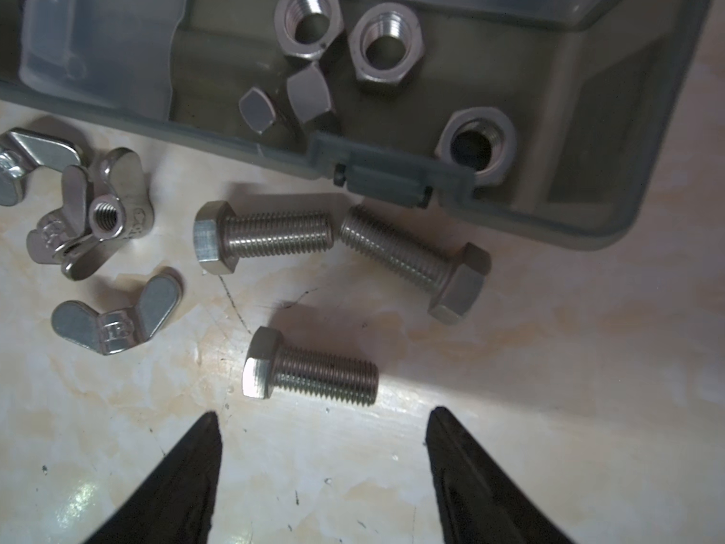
Q: Give the distance from the end effector fingertips to the silver bolt at pixel (x=322, y=374). Roughly is fine.
A: The gap is 0.03 metres.
